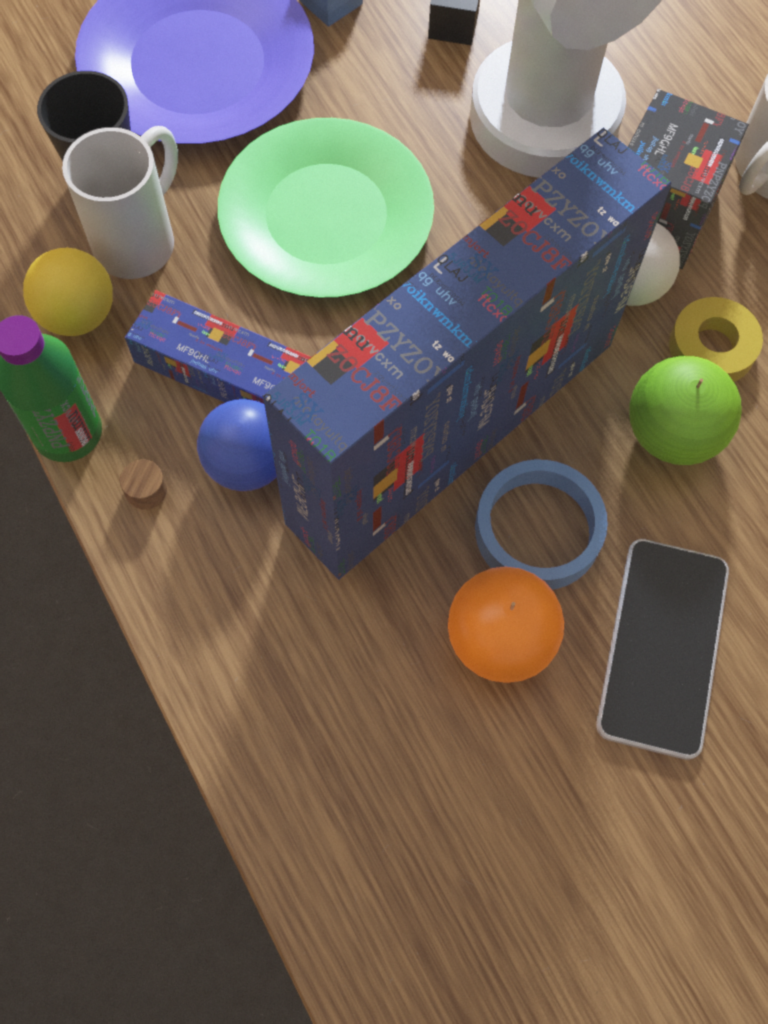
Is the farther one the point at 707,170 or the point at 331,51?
the point at 331,51

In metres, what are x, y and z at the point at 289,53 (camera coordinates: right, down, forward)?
(-0.082, -0.398, 1.027)

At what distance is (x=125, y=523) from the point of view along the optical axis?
874 mm

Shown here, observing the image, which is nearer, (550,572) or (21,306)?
(550,572)

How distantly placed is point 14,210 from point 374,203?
0.298m

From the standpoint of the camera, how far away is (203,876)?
141.9 cm

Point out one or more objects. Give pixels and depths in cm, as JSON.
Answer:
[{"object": "box", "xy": [461, 352], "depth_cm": 69.8}, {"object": "bottle", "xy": [46, 391], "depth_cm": 79.9}]

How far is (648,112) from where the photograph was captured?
0.914 meters

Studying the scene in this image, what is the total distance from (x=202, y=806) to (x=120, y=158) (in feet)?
2.727

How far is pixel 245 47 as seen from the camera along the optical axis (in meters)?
1.041

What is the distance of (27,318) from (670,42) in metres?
0.634

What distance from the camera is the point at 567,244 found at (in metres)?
0.728

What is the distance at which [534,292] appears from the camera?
0.714 meters

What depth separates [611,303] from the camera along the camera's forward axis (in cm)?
84.8

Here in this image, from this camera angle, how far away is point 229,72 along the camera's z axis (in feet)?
3.379

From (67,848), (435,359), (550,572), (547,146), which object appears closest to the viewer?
(435,359)

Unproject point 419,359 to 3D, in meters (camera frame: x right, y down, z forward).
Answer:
(0.021, -0.090, 0.696)

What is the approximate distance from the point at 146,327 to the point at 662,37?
540mm
